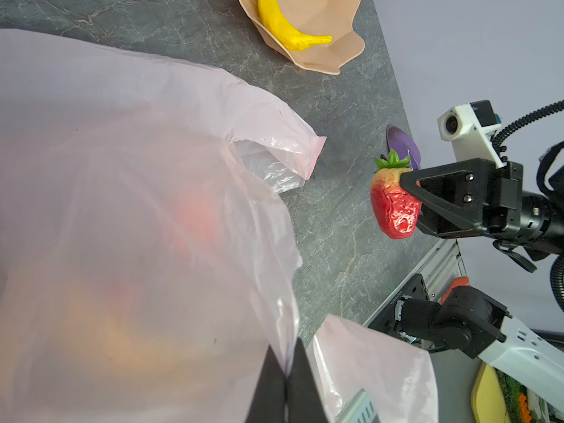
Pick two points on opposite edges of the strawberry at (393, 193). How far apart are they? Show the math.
Physical span ≈ 7.9 cm
Endpoints: (385, 160), (404, 238)
Apparent span = sqrt((404 - 385)^2 + (238 - 160)^2) = 80 px
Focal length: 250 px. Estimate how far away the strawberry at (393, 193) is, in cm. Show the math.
Distance from the camera = focal length * physical span / apparent span = 250 * 7.9 / 80 = 24.7 cm
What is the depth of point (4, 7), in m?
0.211
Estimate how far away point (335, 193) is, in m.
0.417
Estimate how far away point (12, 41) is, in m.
0.206
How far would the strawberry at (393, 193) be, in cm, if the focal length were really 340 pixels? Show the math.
Distance from the camera = focal length * physical span / apparent span = 340 * 7.9 / 80 = 33.6 cm
